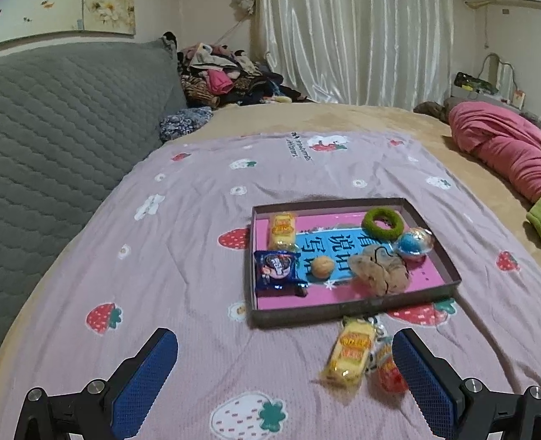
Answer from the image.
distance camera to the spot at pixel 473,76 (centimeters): 211.9
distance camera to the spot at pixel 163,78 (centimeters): 120.5
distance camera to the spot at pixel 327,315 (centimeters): 30.3
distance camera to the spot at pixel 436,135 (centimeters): 99.1
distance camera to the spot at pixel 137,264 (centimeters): 40.4
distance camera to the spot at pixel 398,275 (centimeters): 29.6
